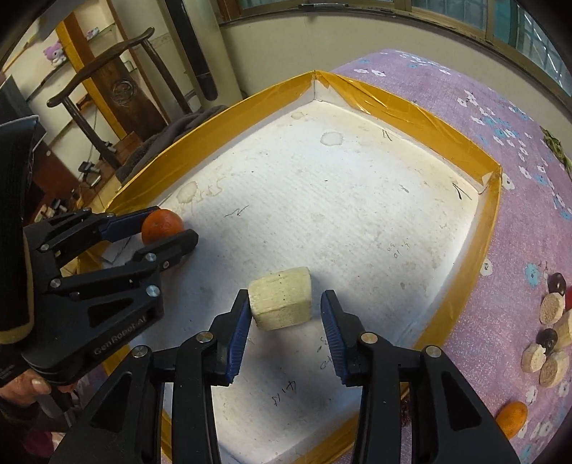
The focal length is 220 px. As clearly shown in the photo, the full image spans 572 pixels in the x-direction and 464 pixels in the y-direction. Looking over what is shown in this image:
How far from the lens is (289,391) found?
0.342ft

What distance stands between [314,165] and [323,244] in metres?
0.075

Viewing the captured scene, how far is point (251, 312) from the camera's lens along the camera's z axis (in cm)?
11.0

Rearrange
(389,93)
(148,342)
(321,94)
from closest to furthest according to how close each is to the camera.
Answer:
1. (148,342)
2. (389,93)
3. (321,94)

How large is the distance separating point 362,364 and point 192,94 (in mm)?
2034

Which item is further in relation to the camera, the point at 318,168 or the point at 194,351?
the point at 318,168

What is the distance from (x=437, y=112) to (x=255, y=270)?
0.308 meters

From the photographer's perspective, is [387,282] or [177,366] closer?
[177,366]

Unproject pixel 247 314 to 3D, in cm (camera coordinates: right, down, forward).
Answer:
(-1.9, 4.1, 10.4)

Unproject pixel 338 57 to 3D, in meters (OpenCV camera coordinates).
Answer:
(0.314, -1.048, 0.989)

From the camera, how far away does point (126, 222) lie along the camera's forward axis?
0.136 m

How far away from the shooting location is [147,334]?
128 millimetres

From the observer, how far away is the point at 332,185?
0.170 m

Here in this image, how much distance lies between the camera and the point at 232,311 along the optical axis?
96 mm

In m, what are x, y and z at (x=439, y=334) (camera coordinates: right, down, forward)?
(0.075, 0.049, 0.080)

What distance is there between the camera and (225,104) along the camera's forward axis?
5.031 feet

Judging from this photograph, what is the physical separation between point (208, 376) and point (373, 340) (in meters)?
0.063

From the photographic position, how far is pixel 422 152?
17.8 centimetres

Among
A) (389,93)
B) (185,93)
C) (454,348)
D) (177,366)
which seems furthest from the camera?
(185,93)

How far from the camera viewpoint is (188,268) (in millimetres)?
151

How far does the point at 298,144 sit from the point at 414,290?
6.29 inches

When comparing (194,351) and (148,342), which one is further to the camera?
(148,342)

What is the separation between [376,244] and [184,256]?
0.460 ft
